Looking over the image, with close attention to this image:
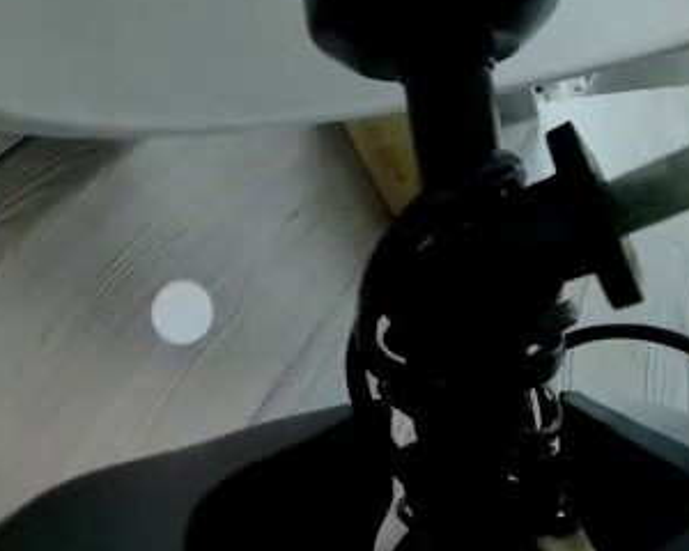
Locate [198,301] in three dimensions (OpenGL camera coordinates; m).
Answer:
(-0.121, -0.023, -0.299)

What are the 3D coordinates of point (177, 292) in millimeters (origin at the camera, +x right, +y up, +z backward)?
(-134, -15, -289)

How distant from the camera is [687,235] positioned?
0.680 ft

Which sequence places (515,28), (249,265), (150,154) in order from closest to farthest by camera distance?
(515,28), (150,154), (249,265)

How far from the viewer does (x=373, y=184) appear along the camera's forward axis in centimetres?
42.9

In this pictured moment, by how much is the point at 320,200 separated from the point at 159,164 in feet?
0.533

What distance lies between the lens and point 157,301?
0.278m

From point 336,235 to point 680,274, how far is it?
13.52 inches

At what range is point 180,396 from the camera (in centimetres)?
28.8

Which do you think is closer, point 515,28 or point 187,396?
point 515,28

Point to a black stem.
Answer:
(455, 122)

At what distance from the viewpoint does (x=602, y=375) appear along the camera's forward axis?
0.621ft

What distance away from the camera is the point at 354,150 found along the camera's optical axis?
1.335 ft

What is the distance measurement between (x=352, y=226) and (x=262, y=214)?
0.368 ft

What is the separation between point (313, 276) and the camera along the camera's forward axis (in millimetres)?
374

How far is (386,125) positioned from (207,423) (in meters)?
0.339

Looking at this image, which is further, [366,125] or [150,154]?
[366,125]

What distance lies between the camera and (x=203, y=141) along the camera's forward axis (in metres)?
0.291
